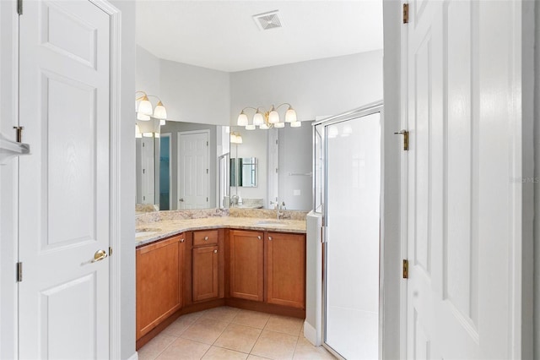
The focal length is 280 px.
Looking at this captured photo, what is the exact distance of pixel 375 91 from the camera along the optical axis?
3.13 meters

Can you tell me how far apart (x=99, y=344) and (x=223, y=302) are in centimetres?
152

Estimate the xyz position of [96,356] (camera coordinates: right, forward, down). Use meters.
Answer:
(-1.06, 1.69, 1.07)

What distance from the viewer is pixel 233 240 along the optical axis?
3.04 metres

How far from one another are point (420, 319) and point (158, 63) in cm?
353

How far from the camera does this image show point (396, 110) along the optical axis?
131cm

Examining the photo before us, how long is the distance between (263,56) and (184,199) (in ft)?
6.45

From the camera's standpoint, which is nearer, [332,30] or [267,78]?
[332,30]

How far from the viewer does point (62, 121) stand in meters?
1.45

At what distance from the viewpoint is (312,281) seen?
2.39 meters

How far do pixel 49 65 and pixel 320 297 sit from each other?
2.35 metres

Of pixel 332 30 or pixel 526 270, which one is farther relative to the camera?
pixel 332 30

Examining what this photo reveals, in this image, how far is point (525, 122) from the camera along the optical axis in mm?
412

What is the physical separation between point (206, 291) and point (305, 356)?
1247mm

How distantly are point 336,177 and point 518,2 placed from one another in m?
1.86

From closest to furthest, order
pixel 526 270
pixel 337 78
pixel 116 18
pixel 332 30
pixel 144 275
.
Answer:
pixel 526 270 → pixel 116 18 → pixel 144 275 → pixel 332 30 → pixel 337 78

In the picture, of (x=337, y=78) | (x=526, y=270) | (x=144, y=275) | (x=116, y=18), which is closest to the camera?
(x=526, y=270)

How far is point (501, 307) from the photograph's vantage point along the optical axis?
1.55 ft

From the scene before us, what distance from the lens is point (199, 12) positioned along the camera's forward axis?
2.39 m

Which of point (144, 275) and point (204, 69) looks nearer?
point (144, 275)

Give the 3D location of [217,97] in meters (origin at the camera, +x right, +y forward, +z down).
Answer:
(-0.70, 3.66, -1.09)

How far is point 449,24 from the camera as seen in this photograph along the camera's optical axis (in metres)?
0.75

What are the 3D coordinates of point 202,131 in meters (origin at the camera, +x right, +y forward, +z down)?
(-0.87, 3.55, -0.62)
